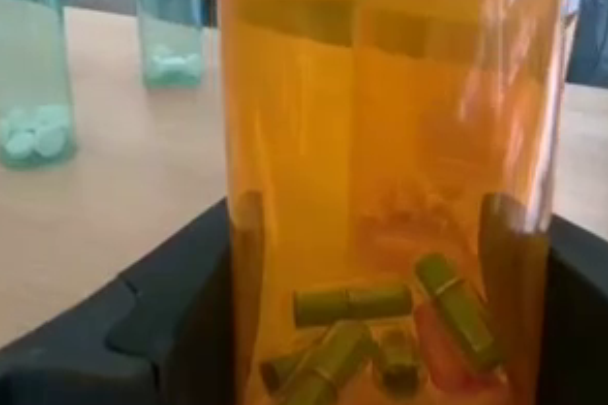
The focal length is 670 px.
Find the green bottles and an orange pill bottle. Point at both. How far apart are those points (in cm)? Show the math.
Green bottles: at (27, 73), depth: about 18.4 cm
Orange pill bottle: at (391, 187), depth: about 7.2 cm
Offset in the image plane: about 8.9 cm
Depth offset = 18.4 - 7.2 = 11.2 cm
Distance = sqrt(offset in the image plane^2 + depth offset^2) = sqrt(8.9^2 + 11.2^2) = 14.3 cm
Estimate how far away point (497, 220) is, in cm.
7.4
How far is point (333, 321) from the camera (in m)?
0.075
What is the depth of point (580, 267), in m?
0.076
